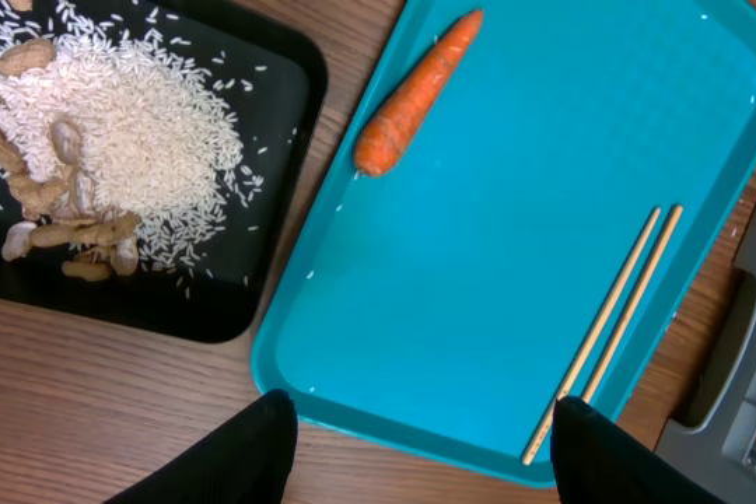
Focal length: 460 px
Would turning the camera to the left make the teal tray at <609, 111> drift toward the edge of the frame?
yes

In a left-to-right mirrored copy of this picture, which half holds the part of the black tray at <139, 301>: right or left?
right

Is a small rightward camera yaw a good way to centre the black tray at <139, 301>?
no

